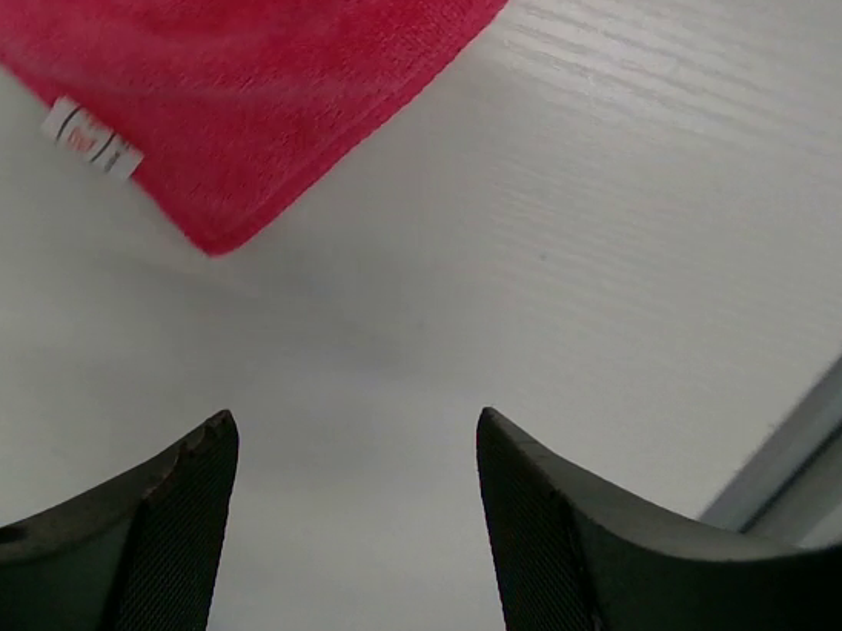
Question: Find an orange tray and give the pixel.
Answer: not in frame

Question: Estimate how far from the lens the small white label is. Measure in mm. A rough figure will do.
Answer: 170 millimetres

